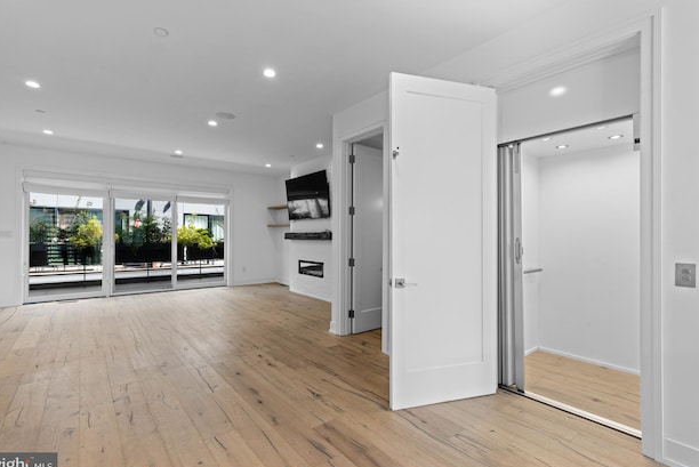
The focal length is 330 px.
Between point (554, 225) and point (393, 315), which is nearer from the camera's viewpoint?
point (393, 315)

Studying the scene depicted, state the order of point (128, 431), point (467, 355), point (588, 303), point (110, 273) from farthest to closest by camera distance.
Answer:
point (110, 273), point (588, 303), point (467, 355), point (128, 431)

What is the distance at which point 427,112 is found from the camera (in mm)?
2405

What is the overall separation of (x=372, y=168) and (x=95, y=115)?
12.3 feet

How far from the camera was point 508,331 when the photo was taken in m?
2.69

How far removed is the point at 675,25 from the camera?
178 cm

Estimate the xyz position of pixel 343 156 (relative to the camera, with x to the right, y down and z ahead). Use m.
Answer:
(-0.08, -0.96, 4.12)

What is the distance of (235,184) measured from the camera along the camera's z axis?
8.05 m

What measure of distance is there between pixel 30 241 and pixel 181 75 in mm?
5106

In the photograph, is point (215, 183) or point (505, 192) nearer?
point (505, 192)

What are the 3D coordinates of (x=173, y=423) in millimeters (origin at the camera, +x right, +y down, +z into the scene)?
(-1158, 1243, 2109)

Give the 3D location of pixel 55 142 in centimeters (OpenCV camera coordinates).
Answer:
(-496, -154, 540)

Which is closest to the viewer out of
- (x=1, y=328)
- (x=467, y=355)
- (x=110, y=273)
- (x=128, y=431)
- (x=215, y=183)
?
(x=128, y=431)

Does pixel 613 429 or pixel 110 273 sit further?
pixel 110 273

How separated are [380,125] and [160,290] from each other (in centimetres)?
609

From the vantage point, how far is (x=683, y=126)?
69.2 inches

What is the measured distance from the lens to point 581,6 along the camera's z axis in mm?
2133

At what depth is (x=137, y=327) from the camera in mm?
4334

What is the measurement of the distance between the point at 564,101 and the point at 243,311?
4.96m

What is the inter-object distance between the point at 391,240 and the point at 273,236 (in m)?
6.80

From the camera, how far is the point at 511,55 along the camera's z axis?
99.7 inches

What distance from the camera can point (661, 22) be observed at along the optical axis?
5.94 ft

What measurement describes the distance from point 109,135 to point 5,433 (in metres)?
4.55
